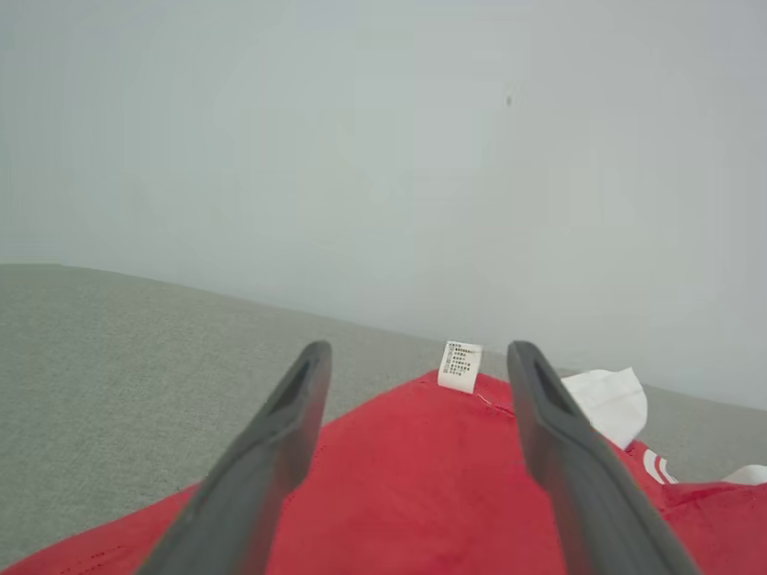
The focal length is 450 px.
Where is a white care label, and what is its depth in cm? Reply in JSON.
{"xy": [461, 357], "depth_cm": 29.7}
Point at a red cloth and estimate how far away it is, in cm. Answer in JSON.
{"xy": [416, 566], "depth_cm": 21.7}
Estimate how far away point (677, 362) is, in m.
0.69
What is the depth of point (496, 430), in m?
0.30
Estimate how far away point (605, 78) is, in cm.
51.1
